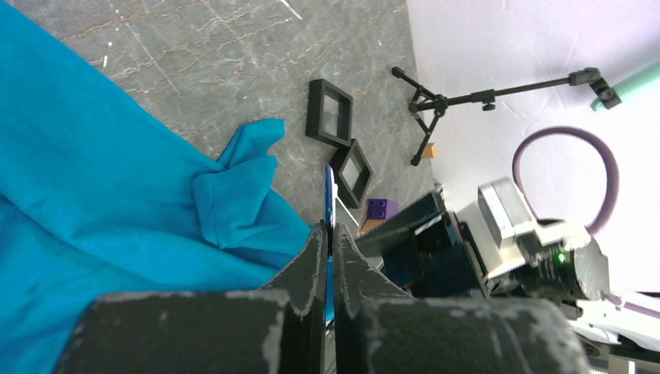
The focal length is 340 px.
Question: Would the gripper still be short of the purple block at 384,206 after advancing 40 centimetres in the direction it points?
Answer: No

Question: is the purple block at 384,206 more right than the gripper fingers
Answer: Yes

